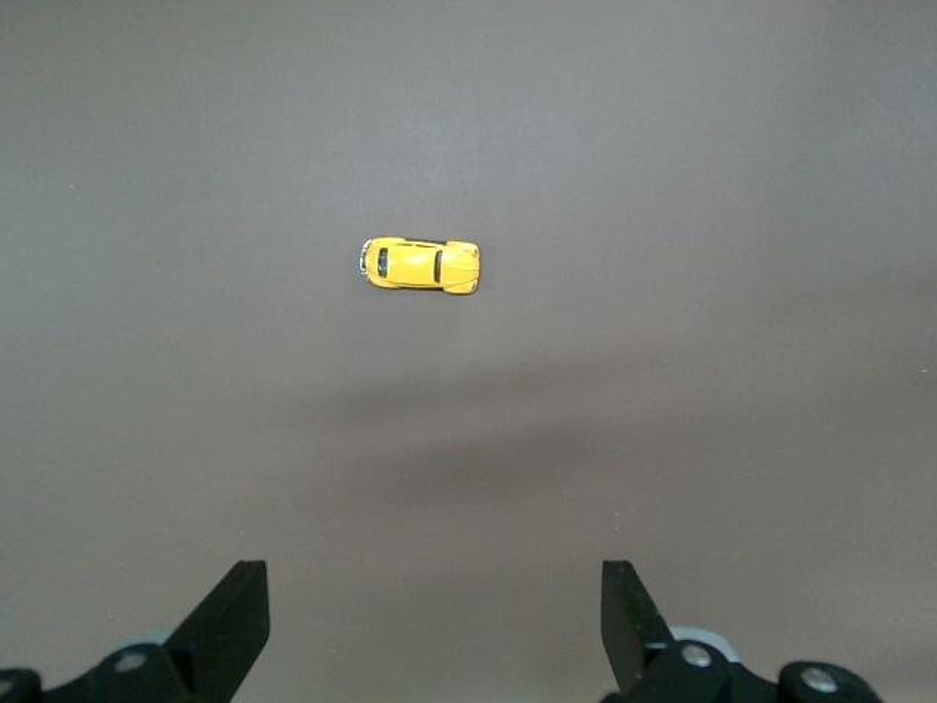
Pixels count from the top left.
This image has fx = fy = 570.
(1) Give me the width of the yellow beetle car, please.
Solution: 4.2 centimeters
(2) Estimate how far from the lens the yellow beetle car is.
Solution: 50.5 centimeters
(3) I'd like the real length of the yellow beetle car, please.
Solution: 11.0 centimeters
